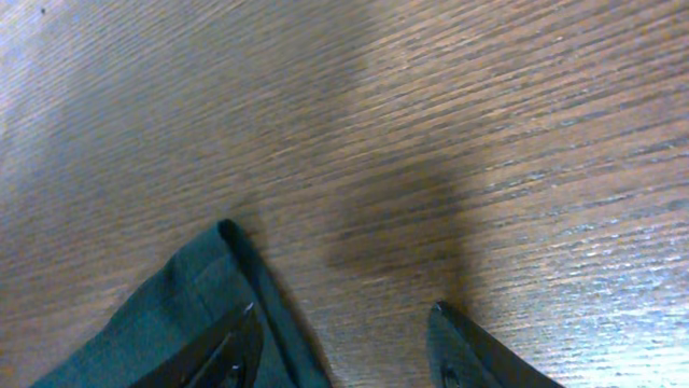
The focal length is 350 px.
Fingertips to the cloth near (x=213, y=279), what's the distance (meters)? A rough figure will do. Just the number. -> 0.05
